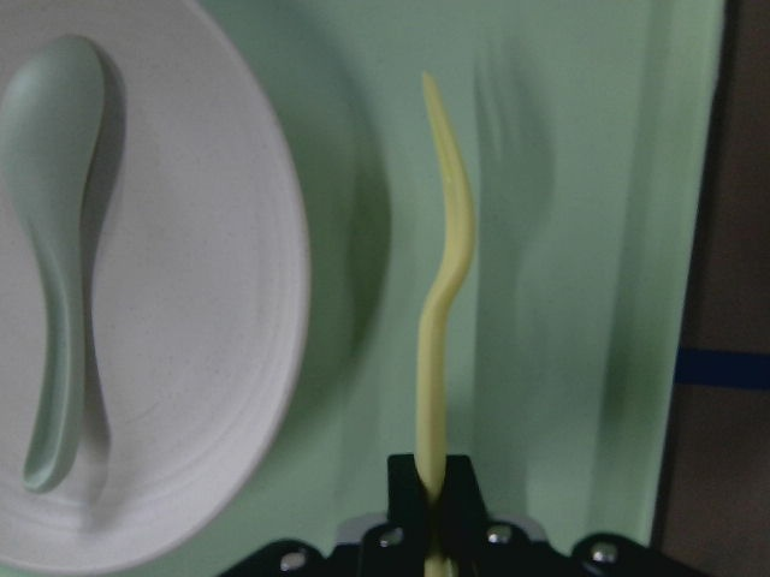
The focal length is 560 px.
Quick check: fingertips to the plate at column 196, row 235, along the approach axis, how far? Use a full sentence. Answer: Measured along the approach axis, the fingertips are short of the plate at column 196, row 235 by 0.024 metres.
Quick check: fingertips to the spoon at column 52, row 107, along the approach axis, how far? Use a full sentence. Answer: Measured along the approach axis, the fingertips are short of the spoon at column 52, row 107 by 0.023 metres.
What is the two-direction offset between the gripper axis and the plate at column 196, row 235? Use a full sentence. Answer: In the plane perpendicular to the gripper's axis, the tool must move to align with the plate at column 196, row 235 by 0.073 metres to the left and 0.073 metres up.
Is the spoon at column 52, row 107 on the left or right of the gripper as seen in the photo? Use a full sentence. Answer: The side of the gripper that the spoon at column 52, row 107 is on is the left.
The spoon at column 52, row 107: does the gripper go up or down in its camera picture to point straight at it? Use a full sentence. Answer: To be aimed dead at the spoon at column 52, row 107, I should move in my camera view up.
